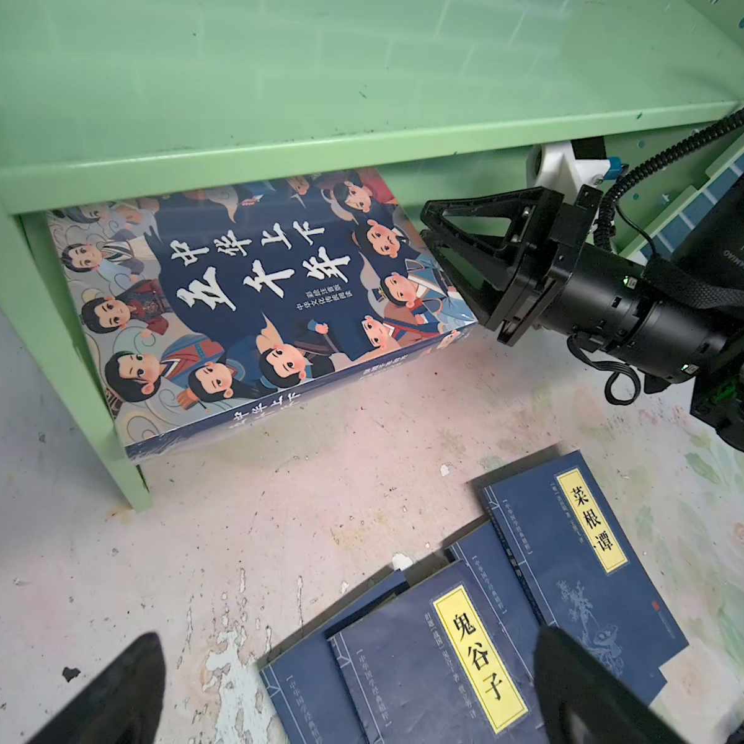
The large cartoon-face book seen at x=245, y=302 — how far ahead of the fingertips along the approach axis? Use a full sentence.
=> For the fingertips to be even with the large cartoon-face book seen at x=245, y=302, the arm must advance 18.6 centimetres.
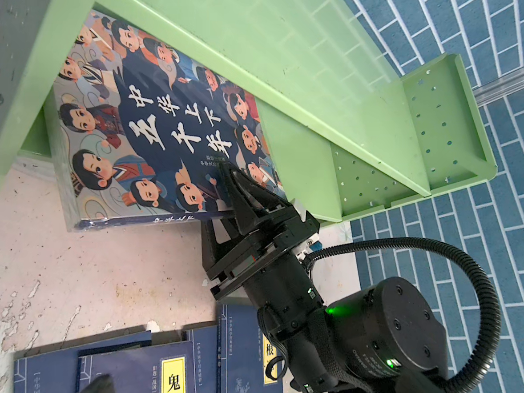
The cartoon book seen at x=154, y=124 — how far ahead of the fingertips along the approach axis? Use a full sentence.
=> For the fingertips to be even with the cartoon book seen at x=154, y=124, the arm must advance 20.1 centimetres.
